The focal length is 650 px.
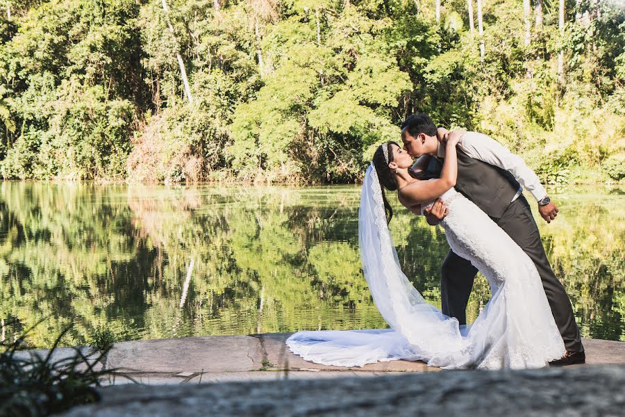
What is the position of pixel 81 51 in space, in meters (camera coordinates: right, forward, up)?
(-10.78, 30.22, 7.31)

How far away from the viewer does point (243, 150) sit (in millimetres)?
25234

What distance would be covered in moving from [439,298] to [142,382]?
423cm

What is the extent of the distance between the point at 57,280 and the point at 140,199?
1092cm

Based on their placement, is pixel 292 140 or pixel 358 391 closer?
pixel 358 391

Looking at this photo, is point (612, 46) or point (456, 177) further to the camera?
point (612, 46)

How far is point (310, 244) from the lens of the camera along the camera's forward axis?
10.1 metres

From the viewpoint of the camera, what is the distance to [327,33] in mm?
23359

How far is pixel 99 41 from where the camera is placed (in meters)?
30.0

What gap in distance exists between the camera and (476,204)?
3943 mm

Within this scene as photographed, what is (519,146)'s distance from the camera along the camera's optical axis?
2061 centimetres

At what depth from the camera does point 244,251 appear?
9.67 m

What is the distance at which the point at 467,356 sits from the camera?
12.2ft

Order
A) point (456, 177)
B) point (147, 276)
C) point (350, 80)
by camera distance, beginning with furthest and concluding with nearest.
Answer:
point (350, 80)
point (147, 276)
point (456, 177)

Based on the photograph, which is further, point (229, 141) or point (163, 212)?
point (229, 141)

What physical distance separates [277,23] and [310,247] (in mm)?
17339

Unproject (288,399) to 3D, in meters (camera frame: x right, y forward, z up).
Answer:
(-0.03, 0.83, -0.24)

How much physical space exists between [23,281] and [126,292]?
1.49 metres

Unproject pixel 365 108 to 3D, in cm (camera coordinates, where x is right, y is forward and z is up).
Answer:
(178, 2169, 334)

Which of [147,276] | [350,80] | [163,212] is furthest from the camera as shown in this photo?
[350,80]

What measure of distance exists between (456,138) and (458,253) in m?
0.71

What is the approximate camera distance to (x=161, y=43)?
29672 millimetres

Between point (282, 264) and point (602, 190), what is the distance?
12.0 m
